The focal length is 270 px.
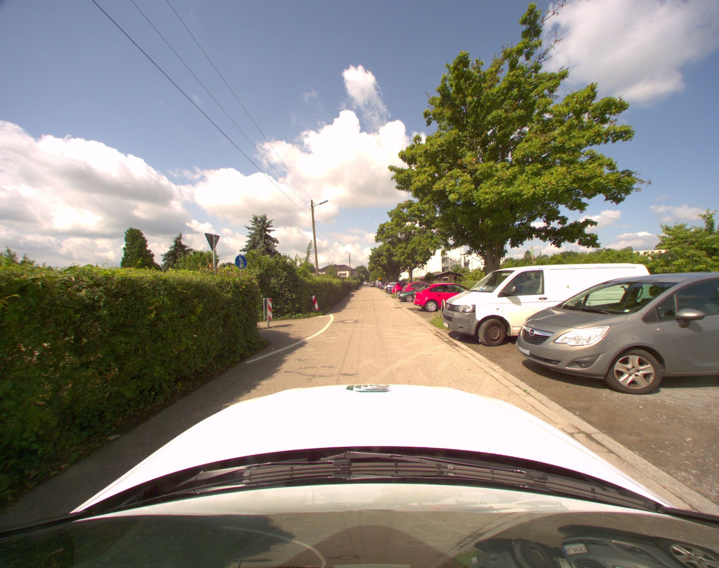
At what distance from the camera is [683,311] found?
4175 millimetres

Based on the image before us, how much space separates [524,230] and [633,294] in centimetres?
368

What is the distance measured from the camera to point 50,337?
88.5 inches

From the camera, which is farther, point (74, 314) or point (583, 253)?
point (583, 253)

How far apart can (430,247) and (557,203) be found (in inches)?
640

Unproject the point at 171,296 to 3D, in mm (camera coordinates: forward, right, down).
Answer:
(3605, -2583, 191)

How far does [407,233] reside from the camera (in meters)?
27.9

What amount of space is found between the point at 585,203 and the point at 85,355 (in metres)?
10.2

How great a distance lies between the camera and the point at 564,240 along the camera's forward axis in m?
9.66

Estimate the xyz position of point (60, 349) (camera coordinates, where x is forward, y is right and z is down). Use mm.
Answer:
(2415, -2728, 592)

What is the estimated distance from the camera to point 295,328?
9.34 metres

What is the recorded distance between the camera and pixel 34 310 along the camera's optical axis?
84.3 inches

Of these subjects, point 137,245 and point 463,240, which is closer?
point 463,240

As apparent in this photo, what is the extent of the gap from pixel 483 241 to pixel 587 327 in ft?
18.2

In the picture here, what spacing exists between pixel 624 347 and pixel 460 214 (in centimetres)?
580

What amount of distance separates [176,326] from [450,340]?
19.6 feet

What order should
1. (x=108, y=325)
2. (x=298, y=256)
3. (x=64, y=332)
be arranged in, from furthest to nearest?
(x=298, y=256)
(x=108, y=325)
(x=64, y=332)

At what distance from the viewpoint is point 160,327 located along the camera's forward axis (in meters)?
3.47

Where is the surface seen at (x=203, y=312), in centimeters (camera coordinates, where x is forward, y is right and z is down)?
(427, -255, 47)

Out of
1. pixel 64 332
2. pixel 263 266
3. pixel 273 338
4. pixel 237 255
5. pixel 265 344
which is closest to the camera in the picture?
pixel 64 332

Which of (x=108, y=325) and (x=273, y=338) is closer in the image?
(x=108, y=325)

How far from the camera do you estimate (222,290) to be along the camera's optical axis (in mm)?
5046

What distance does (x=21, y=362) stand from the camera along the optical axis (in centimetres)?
213
